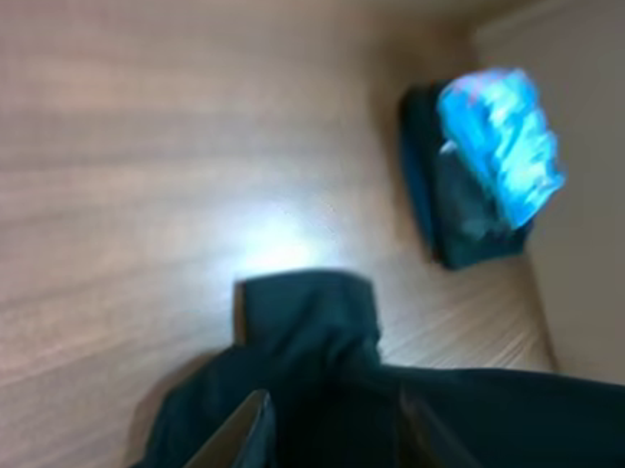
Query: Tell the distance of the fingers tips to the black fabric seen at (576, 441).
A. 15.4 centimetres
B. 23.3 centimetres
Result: B.
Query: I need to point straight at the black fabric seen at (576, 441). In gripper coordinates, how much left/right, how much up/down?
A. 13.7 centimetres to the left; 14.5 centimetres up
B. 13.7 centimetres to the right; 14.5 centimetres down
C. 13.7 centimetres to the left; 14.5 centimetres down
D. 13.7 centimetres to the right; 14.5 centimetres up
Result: B.
